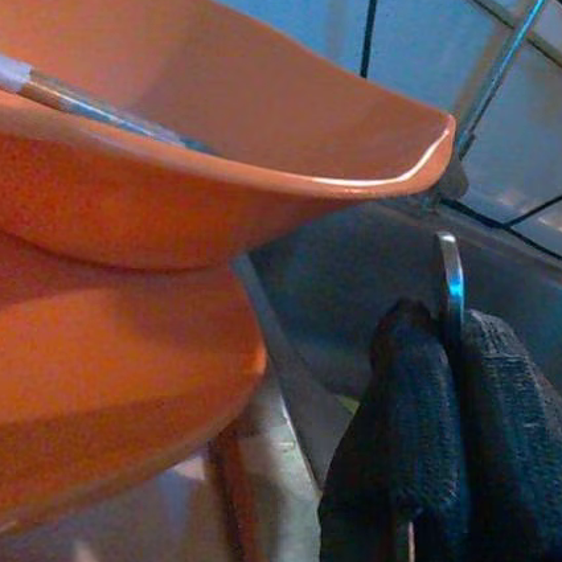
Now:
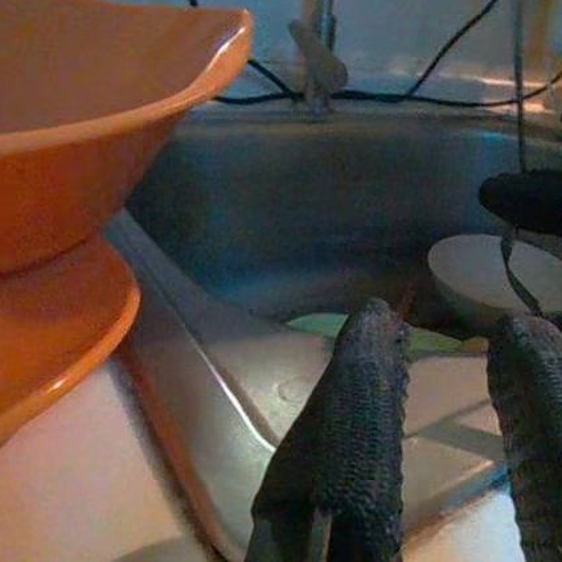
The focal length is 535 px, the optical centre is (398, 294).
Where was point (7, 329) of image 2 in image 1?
[128, 330]
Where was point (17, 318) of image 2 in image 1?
[141, 321]
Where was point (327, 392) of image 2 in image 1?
on the gripper
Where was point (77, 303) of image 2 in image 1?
[202, 330]
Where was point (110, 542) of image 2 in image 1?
out of view
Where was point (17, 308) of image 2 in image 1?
[143, 310]
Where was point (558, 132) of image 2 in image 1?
out of view
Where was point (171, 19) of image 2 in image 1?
[375, 96]
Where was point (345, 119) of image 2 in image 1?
[447, 226]
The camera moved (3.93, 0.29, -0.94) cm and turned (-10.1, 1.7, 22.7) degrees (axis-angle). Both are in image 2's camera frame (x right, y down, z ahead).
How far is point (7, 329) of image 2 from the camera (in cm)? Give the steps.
Same point in image 1: (128, 330)
Lens distortion: small
Without the rotation = (128, 330) rotated by (10.1, -1.7, -22.7) degrees = (129, 343)
Parallax in x = 129 − 7 = 122 px
Pixels from centre = 129 − 398 = -269 px
Depth = (focal length × move right − pixels from centre × move ahead) ÷ parallax = (535 × 3.93 − (-269) × (-0.94)) ÷ 122 = (2102.55 − 252.86) ÷ 122 = 1849.69 ÷ 122 = 15.2 cm
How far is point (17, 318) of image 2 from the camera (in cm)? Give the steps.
Same point in image 1: (141, 321)
Lens distortion: small
Without the rotation = (141, 321) rotated by (10.1, -1.7, -22.7) degrees = (136, 330)
Parallax in x = 136 − 17 = 119 px
Pixels from centre = 136 − 398 = -262 px
Depth = (focal length × move right − pixels from centre × move ahead) ÷ parallax = (535 × 3.93 − (-262) × (-0.94)) ÷ 119 = (2102.55 − 246.28) ÷ 119 = 1856.27 ÷ 119 = 15.6 cm
